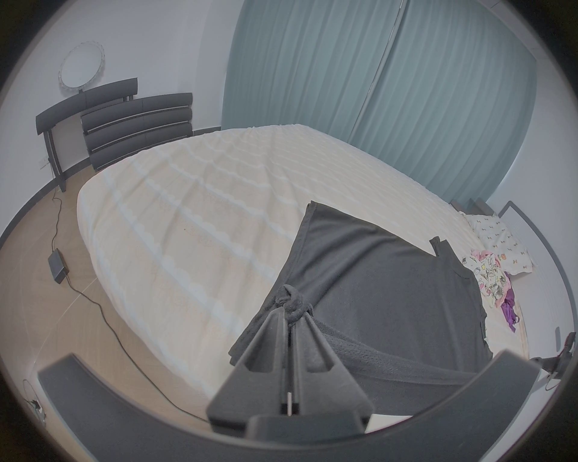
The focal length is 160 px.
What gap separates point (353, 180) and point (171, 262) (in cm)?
56.1

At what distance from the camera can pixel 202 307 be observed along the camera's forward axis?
0.482 ft

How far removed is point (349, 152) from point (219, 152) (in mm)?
777

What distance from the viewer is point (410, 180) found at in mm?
928

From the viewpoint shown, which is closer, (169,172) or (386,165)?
(169,172)

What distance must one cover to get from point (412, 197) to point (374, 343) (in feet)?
2.482

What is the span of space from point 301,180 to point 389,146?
4.527ft

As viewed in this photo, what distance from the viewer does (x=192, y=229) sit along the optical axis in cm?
21.0

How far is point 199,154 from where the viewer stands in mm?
378

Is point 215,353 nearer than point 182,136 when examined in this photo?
Yes

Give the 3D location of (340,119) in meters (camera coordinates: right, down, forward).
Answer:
(0.498, -1.075, 1.270)

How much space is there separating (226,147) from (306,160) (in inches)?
10.74

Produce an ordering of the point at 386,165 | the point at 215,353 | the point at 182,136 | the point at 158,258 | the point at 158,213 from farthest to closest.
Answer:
the point at 182,136 → the point at 386,165 → the point at 158,213 → the point at 158,258 → the point at 215,353

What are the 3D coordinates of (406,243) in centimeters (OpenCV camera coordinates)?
(28.7, 3.0, 32.4)

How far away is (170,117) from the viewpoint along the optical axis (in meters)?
1.174

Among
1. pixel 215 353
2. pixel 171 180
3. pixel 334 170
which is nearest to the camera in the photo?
pixel 215 353

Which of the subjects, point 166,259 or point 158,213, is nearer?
point 166,259

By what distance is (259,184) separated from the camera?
0.331 metres

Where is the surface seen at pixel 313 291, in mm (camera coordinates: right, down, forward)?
(31, 75, 187)

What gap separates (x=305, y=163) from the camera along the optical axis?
0.497m

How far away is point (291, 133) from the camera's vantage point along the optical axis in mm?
803

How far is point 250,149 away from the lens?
1.596 feet

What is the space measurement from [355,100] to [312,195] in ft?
4.772
